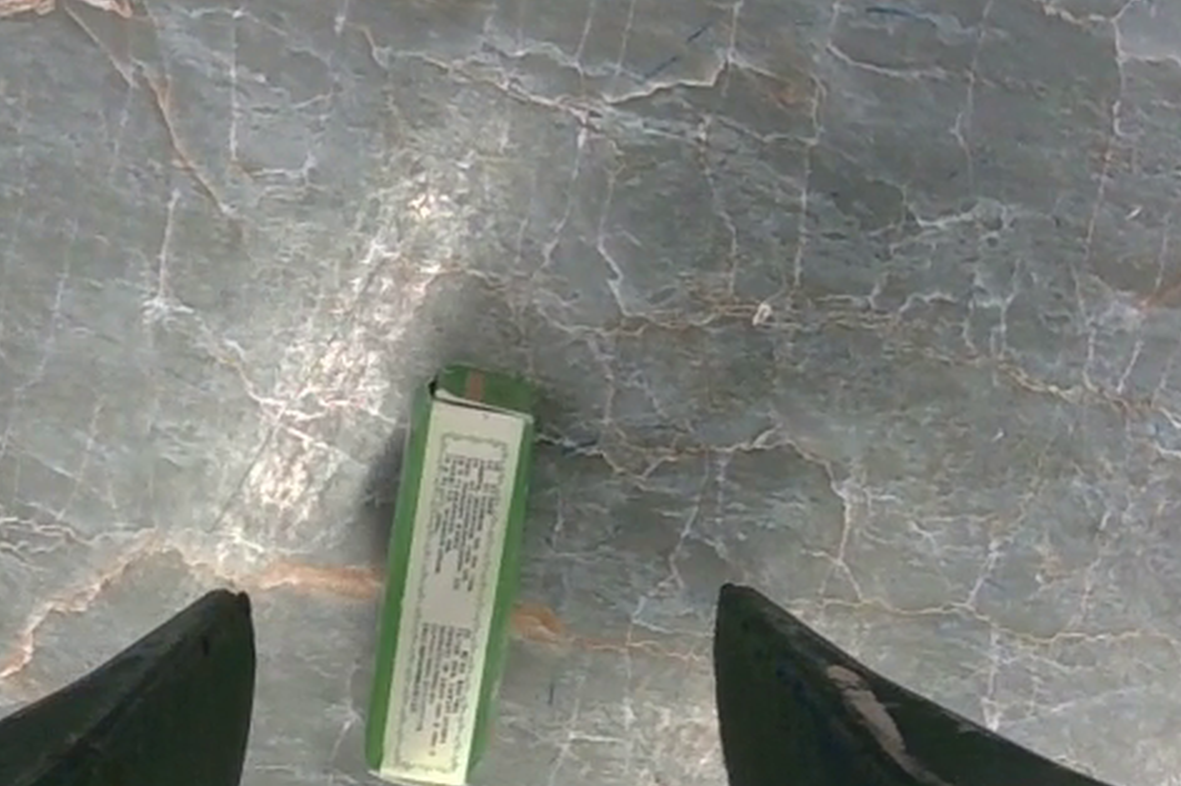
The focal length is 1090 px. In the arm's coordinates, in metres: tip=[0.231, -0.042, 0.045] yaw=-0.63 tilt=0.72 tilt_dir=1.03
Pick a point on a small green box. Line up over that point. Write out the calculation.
Small green box: at (471, 421)
Where the gripper would land: (480, 610)
Offset right in the picture ≈ -0.001 m
Offset up in the picture ≈ 0.027 m
Picture right, in the arm's axes = (cos(yaw), sin(yaw)) = (cos(-0.63), sin(-0.63)) = (0.808, -0.589)
Picture up, in the arm's axes = (-sin(yaw), cos(yaw)) = (0.589, 0.808)
Move = offset right × picture right + offset up × picture up = -0.001 × (0.808, -0.589) + 0.027 × (0.589, 0.808) = (0.015, 0.022) m
Target = tip + move = (0.231, -0.042) + (0.015, 0.022) = (0.246, -0.020) m
Length of the move = √(0.015² + 0.022²) = 0.027 m
Lined up before moving (within 0.02 m)? 0.027 ≥ 0.02, so no
